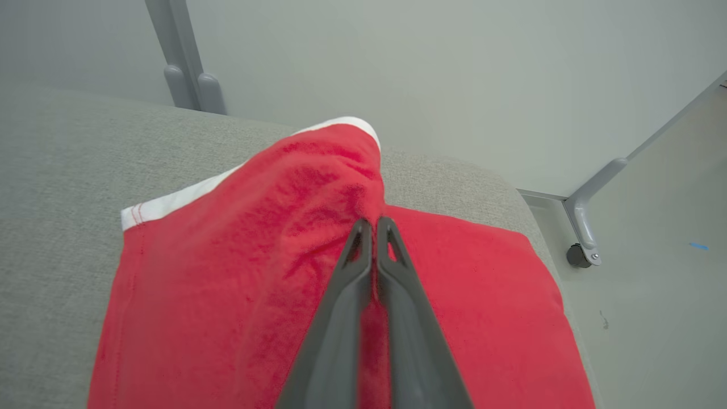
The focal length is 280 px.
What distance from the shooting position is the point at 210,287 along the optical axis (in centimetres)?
13.9

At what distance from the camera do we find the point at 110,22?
1.538 feet

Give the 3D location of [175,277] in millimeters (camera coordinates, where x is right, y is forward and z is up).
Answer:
(-100, 147, -40)

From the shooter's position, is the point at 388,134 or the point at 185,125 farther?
the point at 388,134

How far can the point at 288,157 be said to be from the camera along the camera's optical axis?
5.47 inches

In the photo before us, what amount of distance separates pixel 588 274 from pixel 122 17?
1106 mm

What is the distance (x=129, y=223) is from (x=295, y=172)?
13.7 cm

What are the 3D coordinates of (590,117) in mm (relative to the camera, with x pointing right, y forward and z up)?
(488, 587, 184)

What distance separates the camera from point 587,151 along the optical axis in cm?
65.7

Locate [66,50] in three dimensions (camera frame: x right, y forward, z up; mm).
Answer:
(-576, 505, 295)

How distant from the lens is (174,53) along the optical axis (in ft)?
1.665

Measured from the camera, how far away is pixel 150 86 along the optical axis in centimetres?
56.4

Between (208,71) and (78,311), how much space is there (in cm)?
50.5

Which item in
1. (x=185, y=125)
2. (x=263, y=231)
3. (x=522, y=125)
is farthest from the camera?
(x=522, y=125)

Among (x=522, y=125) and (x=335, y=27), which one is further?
(x=522, y=125)

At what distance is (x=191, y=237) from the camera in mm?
155

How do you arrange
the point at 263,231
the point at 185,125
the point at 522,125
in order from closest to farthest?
the point at 263,231 < the point at 185,125 < the point at 522,125

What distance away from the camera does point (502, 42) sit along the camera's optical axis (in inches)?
18.76

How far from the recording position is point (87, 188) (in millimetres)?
210

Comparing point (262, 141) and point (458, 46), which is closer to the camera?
point (262, 141)

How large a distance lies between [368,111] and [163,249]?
1.636 ft

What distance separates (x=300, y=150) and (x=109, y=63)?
0.657 meters

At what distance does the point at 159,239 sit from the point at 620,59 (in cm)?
73.2
